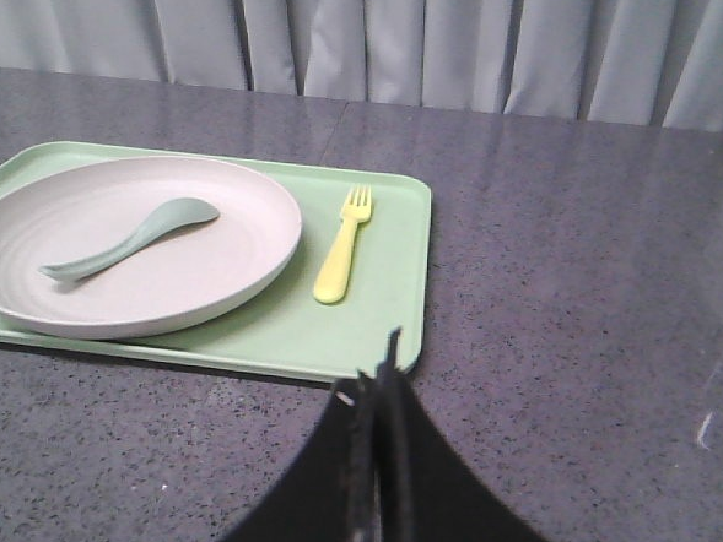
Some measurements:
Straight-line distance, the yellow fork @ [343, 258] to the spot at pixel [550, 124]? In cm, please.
40.4 centimeters
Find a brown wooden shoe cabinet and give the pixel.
The camera can't see the brown wooden shoe cabinet from here.
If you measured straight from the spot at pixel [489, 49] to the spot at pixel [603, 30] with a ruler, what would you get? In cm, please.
12.7 centimeters
